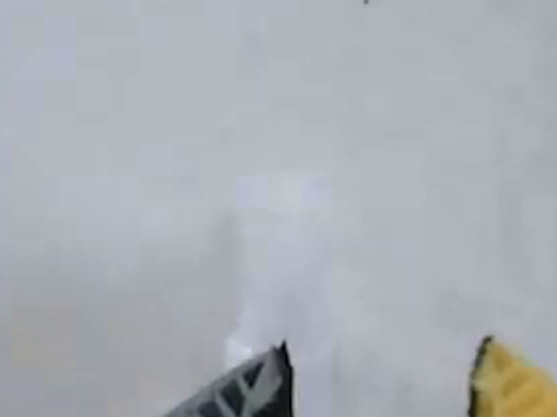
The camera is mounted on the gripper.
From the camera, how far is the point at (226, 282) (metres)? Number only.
0.193
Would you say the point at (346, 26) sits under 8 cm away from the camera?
no
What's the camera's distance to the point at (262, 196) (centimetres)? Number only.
18.6
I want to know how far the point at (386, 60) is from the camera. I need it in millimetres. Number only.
174
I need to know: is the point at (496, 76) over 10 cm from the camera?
yes
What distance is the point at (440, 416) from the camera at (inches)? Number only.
7.6
